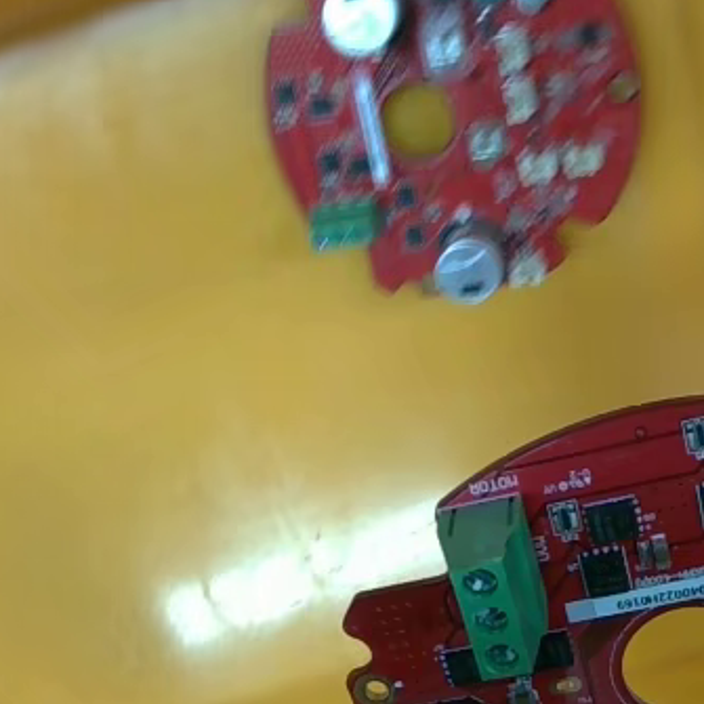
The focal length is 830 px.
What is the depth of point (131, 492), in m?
0.253
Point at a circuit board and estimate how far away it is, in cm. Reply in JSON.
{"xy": [545, 95], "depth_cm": 19.9}
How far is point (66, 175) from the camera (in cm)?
20.9
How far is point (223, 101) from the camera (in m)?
0.204
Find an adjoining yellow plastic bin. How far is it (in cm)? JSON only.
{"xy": [179, 463], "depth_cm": 25.0}
